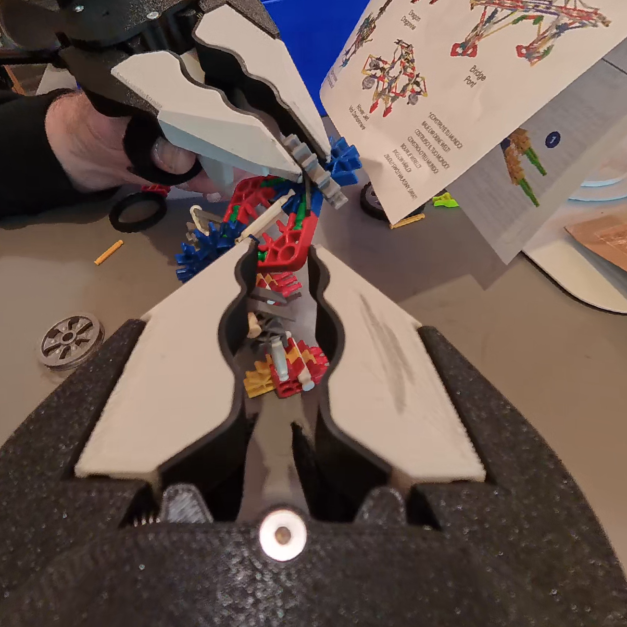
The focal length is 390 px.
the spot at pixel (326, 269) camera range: 11.7 centimetres
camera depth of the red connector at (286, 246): 14.1 centimetres
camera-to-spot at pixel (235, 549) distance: 5.2 centimetres
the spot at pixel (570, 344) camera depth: 20.8 centimetres
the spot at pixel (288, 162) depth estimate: 14.1 centimetres
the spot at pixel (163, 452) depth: 6.6 centimetres
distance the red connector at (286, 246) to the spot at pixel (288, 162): 3.2 centimetres
